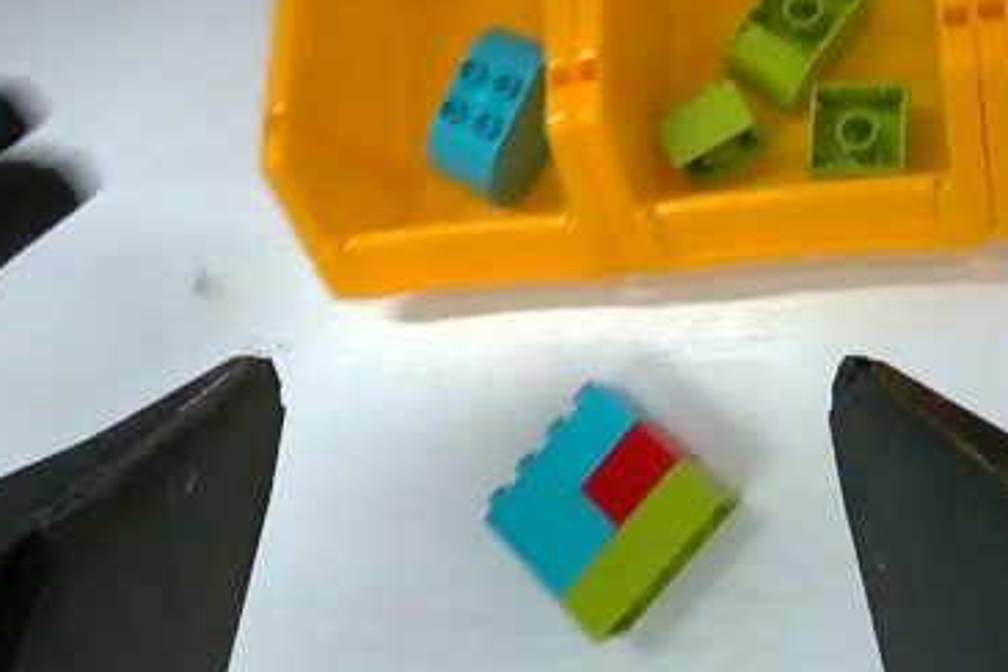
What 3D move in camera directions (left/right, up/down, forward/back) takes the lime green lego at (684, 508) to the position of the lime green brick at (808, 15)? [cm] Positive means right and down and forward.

4.9, -16.7, 3.8

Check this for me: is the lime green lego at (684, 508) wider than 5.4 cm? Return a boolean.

false

